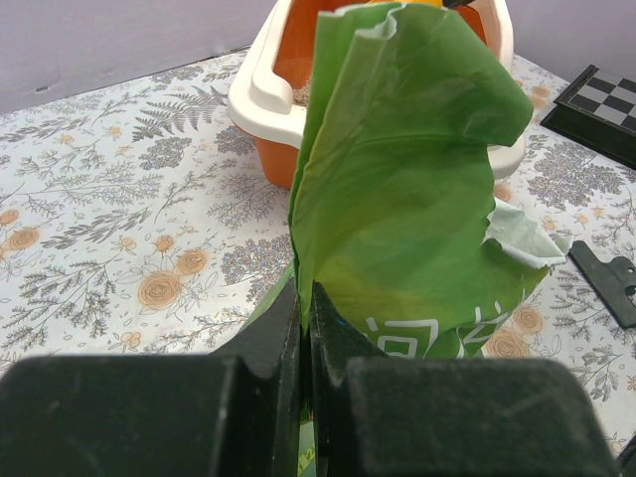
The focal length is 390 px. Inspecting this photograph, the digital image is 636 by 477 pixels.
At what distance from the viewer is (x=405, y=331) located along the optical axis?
0.523 ft

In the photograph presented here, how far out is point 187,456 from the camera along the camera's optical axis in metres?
0.033

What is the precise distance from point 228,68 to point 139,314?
1.421ft

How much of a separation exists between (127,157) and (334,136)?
452 millimetres

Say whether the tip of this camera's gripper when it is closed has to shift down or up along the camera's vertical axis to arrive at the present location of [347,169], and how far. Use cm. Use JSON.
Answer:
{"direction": "up", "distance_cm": 4.1}

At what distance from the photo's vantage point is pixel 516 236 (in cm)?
16.9

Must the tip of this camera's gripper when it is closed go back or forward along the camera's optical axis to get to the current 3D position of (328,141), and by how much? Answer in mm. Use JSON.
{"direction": "back", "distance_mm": 53}

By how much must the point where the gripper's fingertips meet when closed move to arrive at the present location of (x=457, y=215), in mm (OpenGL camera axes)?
(60, 29, -6)

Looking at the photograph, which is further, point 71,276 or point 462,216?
point 71,276

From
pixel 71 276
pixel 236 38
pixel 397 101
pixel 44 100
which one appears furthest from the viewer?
pixel 236 38

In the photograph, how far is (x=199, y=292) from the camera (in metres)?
0.370

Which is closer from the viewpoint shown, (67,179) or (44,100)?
(67,179)

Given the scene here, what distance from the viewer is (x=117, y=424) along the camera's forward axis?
0.030 metres

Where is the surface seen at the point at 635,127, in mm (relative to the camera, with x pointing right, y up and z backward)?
(437, 154, -517)

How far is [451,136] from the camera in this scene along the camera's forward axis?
0.443 ft

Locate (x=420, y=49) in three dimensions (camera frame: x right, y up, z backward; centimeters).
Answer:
(2.7, 4.8, -9.5)

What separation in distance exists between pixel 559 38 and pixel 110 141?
759 millimetres

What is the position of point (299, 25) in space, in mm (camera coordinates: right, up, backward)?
(-14, 287, -512)

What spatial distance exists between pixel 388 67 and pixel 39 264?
407mm

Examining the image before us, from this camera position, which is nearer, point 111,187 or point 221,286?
point 221,286

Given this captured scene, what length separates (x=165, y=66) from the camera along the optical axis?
62.9cm

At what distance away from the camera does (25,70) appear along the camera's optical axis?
523mm

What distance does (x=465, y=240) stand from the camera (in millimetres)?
159

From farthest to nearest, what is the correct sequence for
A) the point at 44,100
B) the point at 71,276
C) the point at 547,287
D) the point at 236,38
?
the point at 236,38, the point at 44,100, the point at 547,287, the point at 71,276

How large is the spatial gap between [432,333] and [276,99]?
0.858 ft

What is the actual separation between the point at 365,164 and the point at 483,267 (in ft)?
0.250

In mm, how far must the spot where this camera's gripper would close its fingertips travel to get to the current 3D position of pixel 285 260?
250
